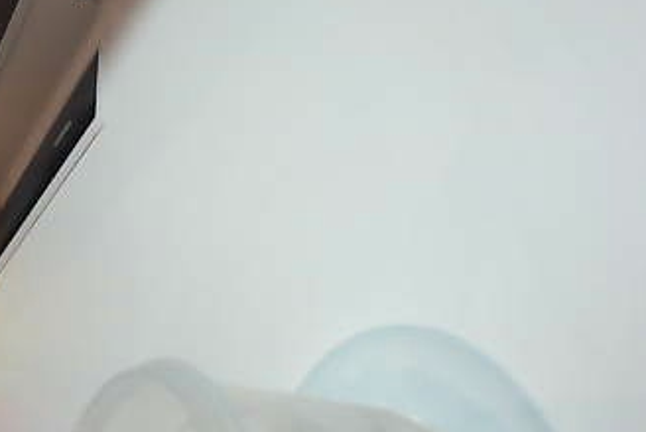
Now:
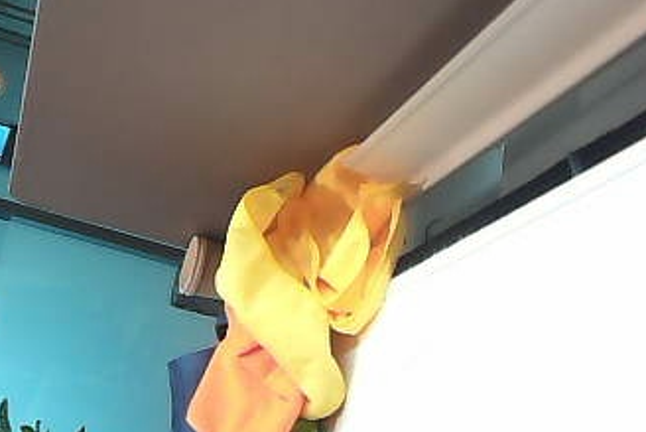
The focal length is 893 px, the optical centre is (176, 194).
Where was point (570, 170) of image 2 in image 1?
[50, 180]
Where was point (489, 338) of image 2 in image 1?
[16, 320]
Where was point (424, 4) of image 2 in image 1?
out of view
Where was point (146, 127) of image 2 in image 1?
out of view
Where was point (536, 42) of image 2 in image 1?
[22, 83]
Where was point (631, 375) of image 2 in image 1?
[61, 325]
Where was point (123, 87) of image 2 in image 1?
out of view
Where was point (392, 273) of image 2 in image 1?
out of view
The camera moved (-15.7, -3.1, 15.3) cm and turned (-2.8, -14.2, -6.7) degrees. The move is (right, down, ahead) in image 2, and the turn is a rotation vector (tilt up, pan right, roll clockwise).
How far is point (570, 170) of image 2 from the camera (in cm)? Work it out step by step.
In image 1: (50, 180)
Lens distortion: small
Without the rotation = (50, 180) rotated by (2.8, 14.2, 6.7) degrees = (277, 135)
Disparity in x = 277 - 570 = -293 px
Pixels from centre = 277 - 176 = 101 px
Depth = (focal length * move right - pixels from centre * move ahead) / disparity = (893 * (-15.7) - 101 * 15.3) / (-293) = (-14020.1 - 1545.3) / (-293) = -15565.4 / (-293) = 53.1 cm
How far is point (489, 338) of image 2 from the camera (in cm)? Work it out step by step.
In image 1: (16, 320)
Lens distortion: small
Without the rotation = (16, 320) rotated by (2.8, 14.2, 6.7) degrees = (228, 268)
Disparity in x = 228 - 489 = -261 px
Pixels from centre = 228 - 176 = 52 px
Depth = (focal length * move right - pixels from centre * move ahead) / disparity = (893 * (-15.7) - 52 * 15.3) / (-261) = (-14020.1 - 795.6) / (-261) = -14815.7 / (-261) = 56.8 cm
